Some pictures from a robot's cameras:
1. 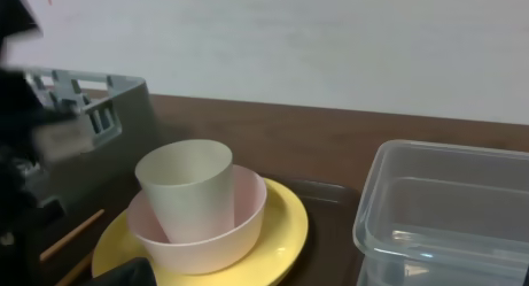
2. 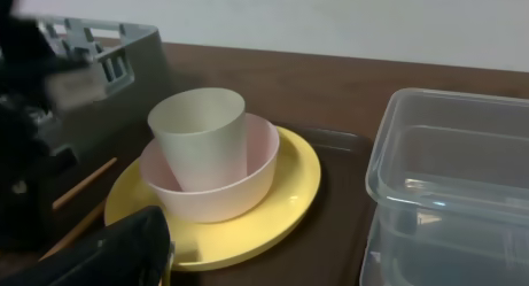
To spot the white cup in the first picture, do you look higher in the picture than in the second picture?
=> no
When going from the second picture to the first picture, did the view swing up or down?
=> up
